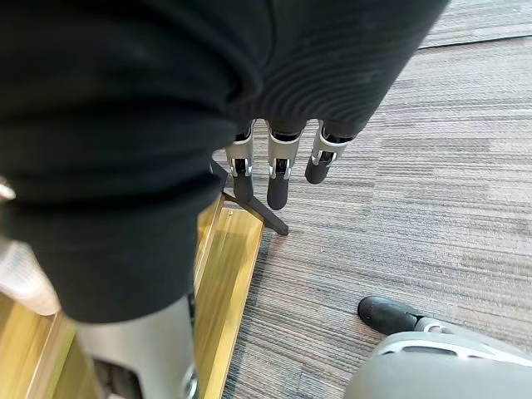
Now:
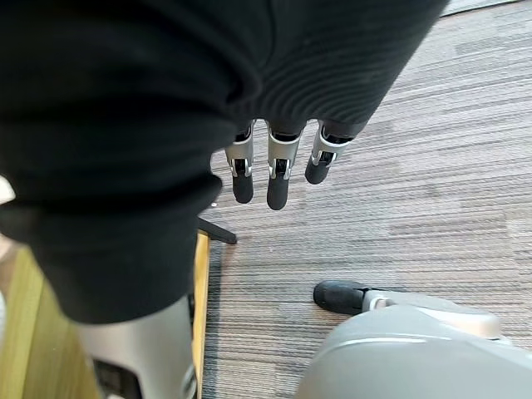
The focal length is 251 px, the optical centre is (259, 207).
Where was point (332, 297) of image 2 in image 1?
[380, 315]
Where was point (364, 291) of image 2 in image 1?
[418, 317]
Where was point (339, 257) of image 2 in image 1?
[396, 275]
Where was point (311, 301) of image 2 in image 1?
[354, 313]
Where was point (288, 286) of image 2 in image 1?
[332, 291]
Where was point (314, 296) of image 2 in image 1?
[359, 308]
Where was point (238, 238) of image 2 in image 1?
[290, 231]
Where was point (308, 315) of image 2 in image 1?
[348, 326]
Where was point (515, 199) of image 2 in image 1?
out of view
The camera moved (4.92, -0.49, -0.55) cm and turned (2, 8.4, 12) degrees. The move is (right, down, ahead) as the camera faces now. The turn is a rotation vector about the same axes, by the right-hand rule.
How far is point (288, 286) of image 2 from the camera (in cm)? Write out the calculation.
In image 1: (332, 291)
Lens distortion: small
Corrected for the turn = (332, 291) rotated by (-2, -8.4, -12) degrees = (310, 285)
Disparity in x = 310 - 288 = 22 px
Pixels from centre = 310 - 259 = 51 px
Depth = (focal length * move right - pixels from centre * move ahead) / disparity = (251 * 4.92 - 51 * (-0.55)) / 22 = (1234.92 - (-28.05)) / 22 = 1262.97 / 22 = 57.4 cm
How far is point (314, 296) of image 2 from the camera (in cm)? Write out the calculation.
In image 1: (359, 308)
Lens distortion: small
Corrected for the turn = (359, 308) rotated by (-2, -8.4, -12) degrees = (338, 294)
Disparity in x = 338 - 314 = 24 px
Pixels from centre = 338 - 259 = 79 px
Depth = (focal length * move right - pixels from centre * move ahead) / disparity = (251 * 4.92 - 79 * (-0.55)) / 24 = (1234.92 - (-43.45)) / 24 = 1278.37 / 24 = 53.3 cm
